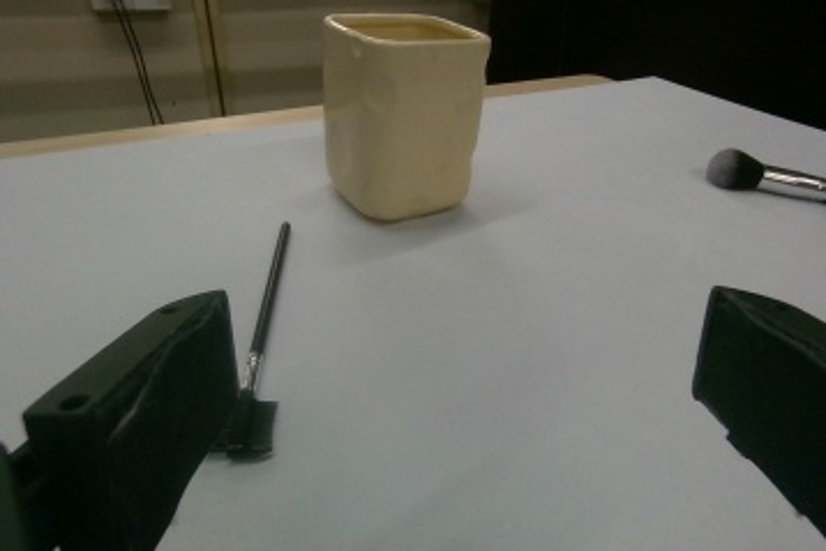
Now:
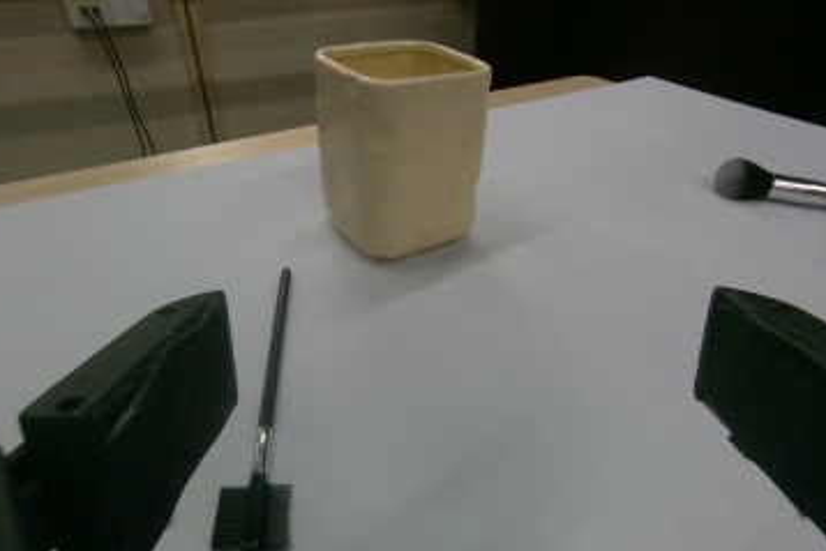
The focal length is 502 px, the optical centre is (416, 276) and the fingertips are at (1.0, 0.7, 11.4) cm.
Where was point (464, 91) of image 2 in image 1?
[463, 57]
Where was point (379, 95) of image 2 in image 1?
[382, 55]
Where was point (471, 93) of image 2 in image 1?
[470, 60]
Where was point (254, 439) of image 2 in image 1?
[245, 362]
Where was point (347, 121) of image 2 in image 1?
[351, 83]
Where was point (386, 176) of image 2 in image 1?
[385, 136]
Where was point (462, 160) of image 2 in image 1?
[459, 125]
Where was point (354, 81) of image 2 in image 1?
[359, 42]
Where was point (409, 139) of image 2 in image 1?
[408, 100]
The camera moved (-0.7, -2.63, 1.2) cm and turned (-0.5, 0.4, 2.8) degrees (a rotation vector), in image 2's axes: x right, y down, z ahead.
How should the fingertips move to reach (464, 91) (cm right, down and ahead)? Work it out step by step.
Same point in image 1: (463, 57)
Lens distortion: small
Corrected for the turn = (463, 57) rotated by (0.5, -0.4, -2.8) degrees = (449, 50)
Shift in y = 50 - 91 = -41 px
Pixels from centre = 50 - 276 = -226 px
Depth = (focal length * move down - pixels from centre * move ahead) / shift = (502 * (-2.63) - (-226) * 1.2) / (-41) = (-1320.26 - (-271.2)) / (-41) = -1049.06 / (-41) = 25.6 cm
Right of the camera = (x - centre x) * depth / focal length = (464 - 416) * 25.6 / 502 = 2.4 cm
Down from the camera = (y - centre y) * depth / focal length = (91 - 276) * 25.6 / 502 = -9.4 cm
Offset = (right, down, depth) - fingertips = (2.4, -9.4, 25.6) - (1.0, 0.7, 11.4) = (1.4, -10.1, 14.2) cm
If I closed now, would that point be between the fingertips? no
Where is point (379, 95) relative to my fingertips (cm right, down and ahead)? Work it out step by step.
Same point in image 1: (382, 55)
Lens distortion: small
Corrected for the turn = (382, 55) rotated by (0.5, -0.4, -2.8) degrees = (367, 52)
Shift in y = 52 - 95 = -43 px
Pixels from centre = 52 - 276 = -224 px
Depth = (focal length * move down - pixels from centre * move ahead) / shift = (502 * (-2.63) - (-224) * 1.2) / (-43) = (-1320.26 - (-268.8)) / (-43) = -1051.46 / (-43) = 24.5 cm
Right of the camera = (x - centre x) * depth / focal length = (379 - 416) * 24.5 / 502 = -1.8 cm
Down from the camera = (y - centre y) * depth / focal length = (95 - 276) * 24.5 / 502 = -8.8 cm
Offset = (right, down, depth) - fingertips = (-1.8, -8.8, 24.5) - (1.0, 0.7, 11.4) = (-2.8, -9.5, 13.1) cm
If I closed now, would that point be between the fingertips? no
